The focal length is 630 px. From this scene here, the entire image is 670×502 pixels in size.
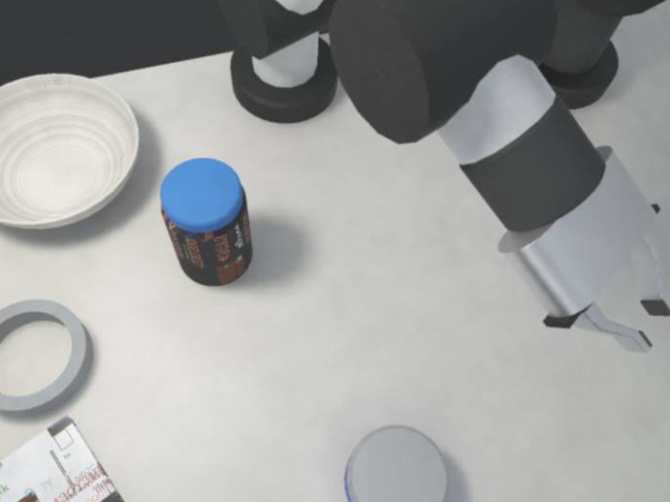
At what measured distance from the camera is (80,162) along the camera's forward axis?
662 mm

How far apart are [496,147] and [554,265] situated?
8.1 centimetres

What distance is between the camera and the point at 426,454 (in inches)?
20.50

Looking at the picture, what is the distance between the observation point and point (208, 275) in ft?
1.915

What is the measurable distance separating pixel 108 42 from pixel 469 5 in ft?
4.842

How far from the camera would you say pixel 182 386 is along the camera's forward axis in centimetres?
56.8

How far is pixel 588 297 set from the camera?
38.9 cm

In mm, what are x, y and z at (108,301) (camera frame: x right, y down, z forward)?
(-215, 48, 599)

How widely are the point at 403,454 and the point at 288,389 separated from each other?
0.395 ft

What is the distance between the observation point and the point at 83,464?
52.3cm

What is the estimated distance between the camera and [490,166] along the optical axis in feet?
1.228

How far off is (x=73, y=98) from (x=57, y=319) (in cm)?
24.4

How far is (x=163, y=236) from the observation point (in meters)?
0.633

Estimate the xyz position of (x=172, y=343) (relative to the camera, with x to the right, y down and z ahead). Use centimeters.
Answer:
(-15.1, 8.6, 58.5)

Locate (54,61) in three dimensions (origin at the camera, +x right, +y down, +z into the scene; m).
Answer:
(-0.696, -0.471, 1.558)

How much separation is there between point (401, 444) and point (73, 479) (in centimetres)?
27.1

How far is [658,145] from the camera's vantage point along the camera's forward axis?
727mm

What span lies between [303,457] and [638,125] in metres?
0.545
